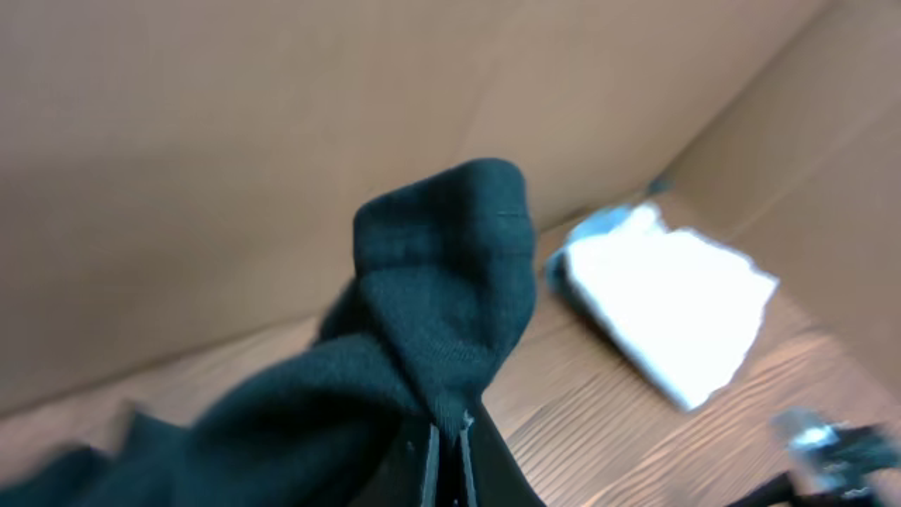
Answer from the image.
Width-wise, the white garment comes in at 10.5 inches.
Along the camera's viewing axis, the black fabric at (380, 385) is 3.8 inches out.
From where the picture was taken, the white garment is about 27.5 inches away.
